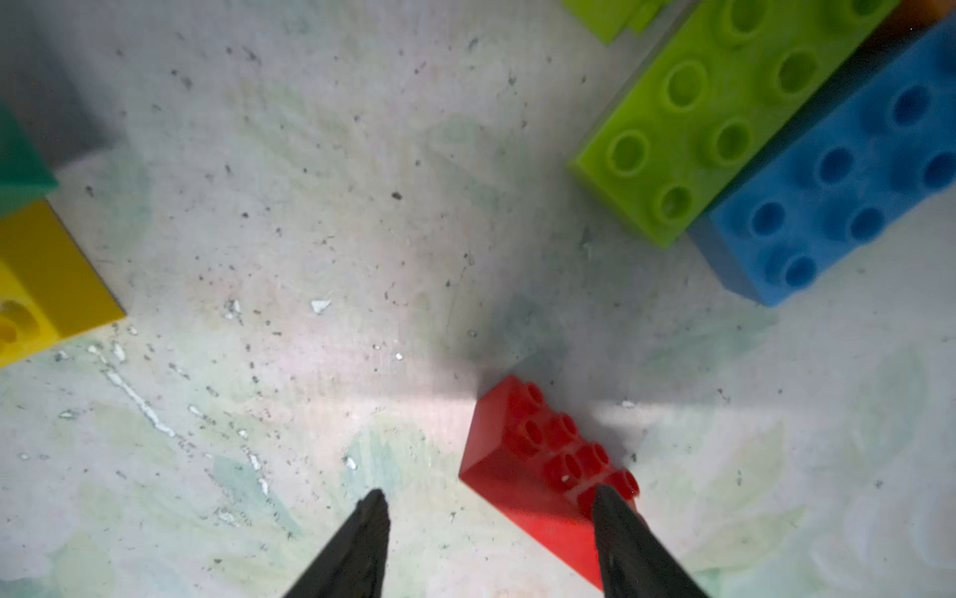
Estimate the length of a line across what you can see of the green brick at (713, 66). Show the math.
Actual size ~ 3.0 cm
Edge pixels: (677, 32), (779, 128)
Apparent size = sqrt((779 - 677)**2 + (128 - 32)**2) = 140 px
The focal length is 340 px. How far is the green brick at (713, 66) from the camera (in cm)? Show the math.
Distance from the camera = focal length * actual size / apparent size = 340 * 3.0 / 140 = 7.3 cm
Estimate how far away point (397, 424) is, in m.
0.13
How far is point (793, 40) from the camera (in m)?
0.07
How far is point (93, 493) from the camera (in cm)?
15.0
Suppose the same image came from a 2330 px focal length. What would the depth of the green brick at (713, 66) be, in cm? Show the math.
Distance from the camera = focal length * actual size / apparent size = 2330 * 3.0 / 140 = 49.9 cm
